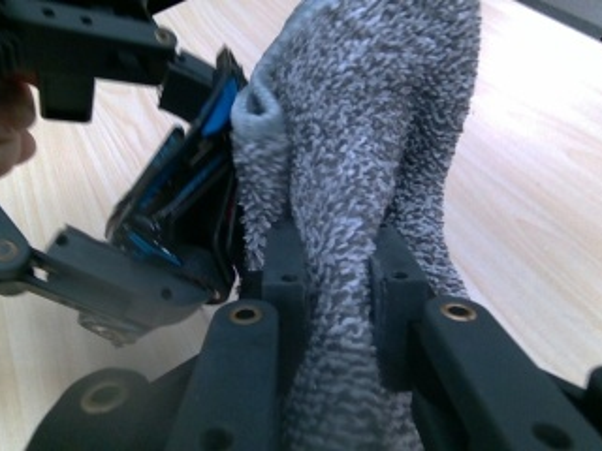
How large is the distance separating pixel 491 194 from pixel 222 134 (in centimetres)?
21.0

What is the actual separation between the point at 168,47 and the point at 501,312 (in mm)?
211

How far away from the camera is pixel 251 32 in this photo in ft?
1.332

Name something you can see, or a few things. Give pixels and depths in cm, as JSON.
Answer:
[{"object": "grey cloth", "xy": [364, 141], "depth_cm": 8.7}]

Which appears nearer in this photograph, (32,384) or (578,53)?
(32,384)

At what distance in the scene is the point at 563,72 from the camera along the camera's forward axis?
32.0 cm

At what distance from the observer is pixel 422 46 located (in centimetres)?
8.8

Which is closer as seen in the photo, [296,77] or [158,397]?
[158,397]

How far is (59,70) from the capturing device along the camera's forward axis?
0.424 ft

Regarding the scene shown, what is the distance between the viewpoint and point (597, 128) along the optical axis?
287mm

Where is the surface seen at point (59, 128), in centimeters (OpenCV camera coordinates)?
(-22.2, -8.9, 36.7)

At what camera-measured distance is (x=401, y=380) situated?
80 mm

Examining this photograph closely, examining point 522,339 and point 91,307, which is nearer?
point 91,307

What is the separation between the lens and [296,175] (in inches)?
3.70

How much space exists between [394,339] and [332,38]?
0.064 metres

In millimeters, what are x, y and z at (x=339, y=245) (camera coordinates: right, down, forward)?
(8, 4, 86)

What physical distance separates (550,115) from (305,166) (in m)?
0.283

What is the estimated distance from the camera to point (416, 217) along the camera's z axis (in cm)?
11.2
